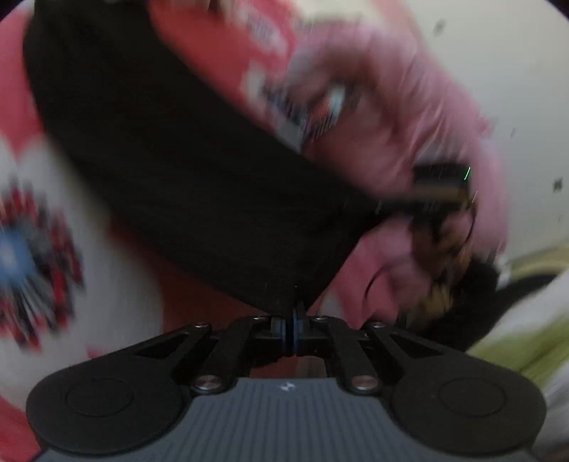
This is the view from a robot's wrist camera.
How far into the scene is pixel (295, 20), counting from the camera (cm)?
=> Depth: 97.6 cm.
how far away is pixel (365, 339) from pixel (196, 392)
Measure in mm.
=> 57 mm or so.
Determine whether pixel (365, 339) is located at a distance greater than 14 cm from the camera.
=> no
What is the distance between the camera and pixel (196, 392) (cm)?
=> Roughly 5.7 cm.
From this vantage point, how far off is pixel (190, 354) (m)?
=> 0.072 m, roughly.
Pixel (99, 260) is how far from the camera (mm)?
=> The depth is 159 mm.
